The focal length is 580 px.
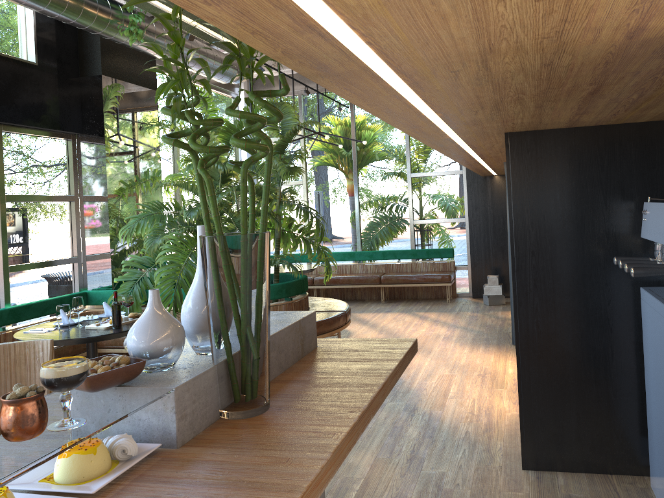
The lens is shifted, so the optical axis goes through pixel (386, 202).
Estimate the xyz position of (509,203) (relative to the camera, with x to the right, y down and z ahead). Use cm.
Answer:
(74, 0, 345)

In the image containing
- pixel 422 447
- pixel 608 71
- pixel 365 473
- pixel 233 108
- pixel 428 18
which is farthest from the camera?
pixel 422 447

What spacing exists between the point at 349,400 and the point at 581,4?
125 cm

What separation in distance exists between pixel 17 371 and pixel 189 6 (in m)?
2.16

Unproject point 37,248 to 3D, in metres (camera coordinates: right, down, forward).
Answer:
(-3.69, 0.48, 6.07)

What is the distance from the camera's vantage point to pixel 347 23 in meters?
1.25

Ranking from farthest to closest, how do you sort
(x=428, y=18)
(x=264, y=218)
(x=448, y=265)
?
1. (x=448, y=265)
2. (x=264, y=218)
3. (x=428, y=18)

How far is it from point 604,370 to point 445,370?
7.95ft

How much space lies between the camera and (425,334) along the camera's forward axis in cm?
712

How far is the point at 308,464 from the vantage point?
1.31 m

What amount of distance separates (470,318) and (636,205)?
4.93 metres

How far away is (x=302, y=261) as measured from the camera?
33.8ft

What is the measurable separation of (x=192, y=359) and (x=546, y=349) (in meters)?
2.32

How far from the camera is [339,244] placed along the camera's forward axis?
1035cm

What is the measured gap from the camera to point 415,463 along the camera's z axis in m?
3.61

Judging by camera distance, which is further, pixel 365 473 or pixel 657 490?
pixel 365 473

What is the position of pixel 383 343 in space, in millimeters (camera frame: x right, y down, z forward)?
(-13, 589, 2417)

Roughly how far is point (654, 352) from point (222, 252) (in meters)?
2.31

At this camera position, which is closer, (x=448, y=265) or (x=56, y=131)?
(x=56, y=131)

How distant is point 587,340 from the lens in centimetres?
336

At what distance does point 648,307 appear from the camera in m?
2.99

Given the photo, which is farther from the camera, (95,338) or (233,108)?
(95,338)

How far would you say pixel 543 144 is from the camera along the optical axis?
11.2ft
